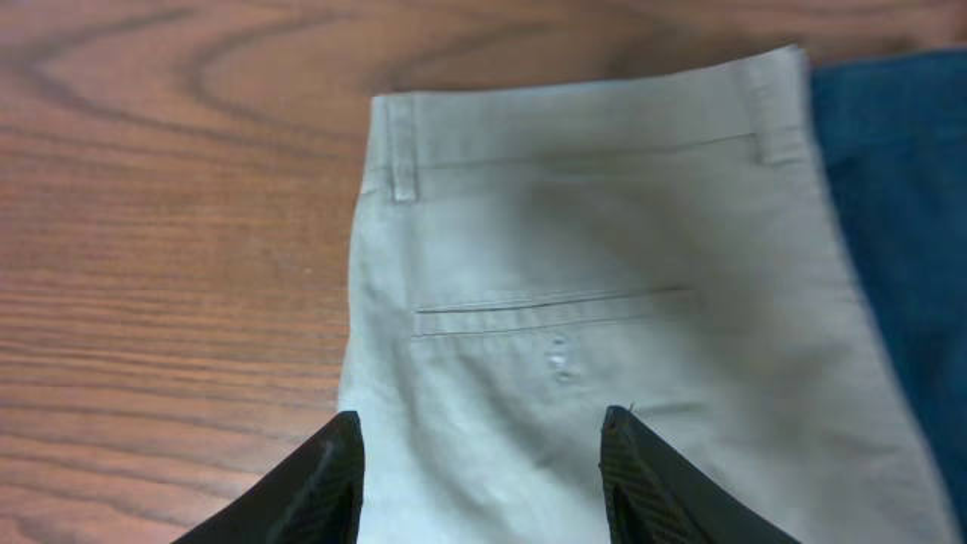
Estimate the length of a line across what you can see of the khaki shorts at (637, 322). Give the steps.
Physical size ≈ 25.6 cm
Edges: (346, 357), (861, 296)
Apparent size = √((861 − 346)² + (357 − 296)²) = 519 px
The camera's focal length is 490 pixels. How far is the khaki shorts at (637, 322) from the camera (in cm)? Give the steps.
Depth = focal length × physical size / apparent size = 490 × 25.6 / 519 = 24.2 cm
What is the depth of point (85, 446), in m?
0.242
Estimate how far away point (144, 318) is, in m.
0.251
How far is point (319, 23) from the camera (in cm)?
27.5
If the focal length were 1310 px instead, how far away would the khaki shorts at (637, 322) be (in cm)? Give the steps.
Depth = focal length × physical size / apparent size = 1310 × 25.6 / 519 = 64.6 cm
